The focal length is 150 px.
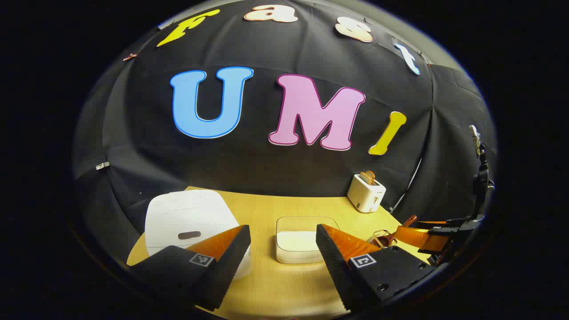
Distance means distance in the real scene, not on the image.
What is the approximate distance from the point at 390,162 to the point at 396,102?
34.7 centimetres

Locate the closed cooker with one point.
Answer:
(189, 222)

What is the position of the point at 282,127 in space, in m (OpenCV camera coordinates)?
(-0.010, -0.156, 0.516)

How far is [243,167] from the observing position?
60.2 centimetres

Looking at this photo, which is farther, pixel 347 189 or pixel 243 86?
pixel 347 189

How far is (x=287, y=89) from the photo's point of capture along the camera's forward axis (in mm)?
435

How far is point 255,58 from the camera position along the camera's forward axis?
0.359 m

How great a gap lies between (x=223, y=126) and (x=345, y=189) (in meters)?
0.713

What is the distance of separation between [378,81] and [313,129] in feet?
1.335

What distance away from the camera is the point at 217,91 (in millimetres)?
407

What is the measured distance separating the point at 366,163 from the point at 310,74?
520 mm

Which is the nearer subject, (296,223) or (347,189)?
(296,223)

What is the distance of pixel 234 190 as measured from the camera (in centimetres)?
68.0

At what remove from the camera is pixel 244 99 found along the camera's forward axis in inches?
17.47

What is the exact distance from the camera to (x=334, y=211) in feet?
2.176

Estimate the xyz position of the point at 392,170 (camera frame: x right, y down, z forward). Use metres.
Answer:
(0.567, 0.036, 0.591)

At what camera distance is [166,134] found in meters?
0.452
